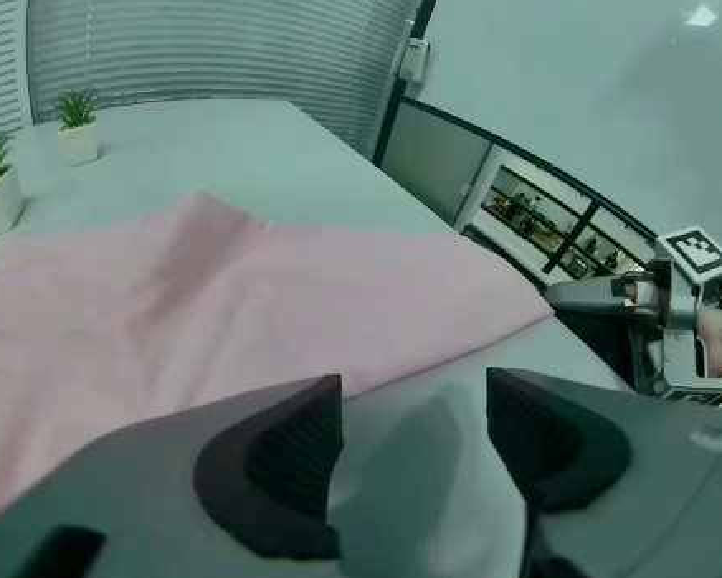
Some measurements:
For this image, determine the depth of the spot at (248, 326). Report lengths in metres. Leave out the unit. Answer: 0.139
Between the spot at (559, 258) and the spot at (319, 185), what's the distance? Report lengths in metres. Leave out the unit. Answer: 1.757
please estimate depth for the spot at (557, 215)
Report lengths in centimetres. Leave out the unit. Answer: 145.6
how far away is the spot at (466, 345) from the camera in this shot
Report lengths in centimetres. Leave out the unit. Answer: 15.6
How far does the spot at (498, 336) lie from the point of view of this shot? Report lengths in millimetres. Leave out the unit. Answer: 165
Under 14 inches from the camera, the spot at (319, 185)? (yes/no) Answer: yes
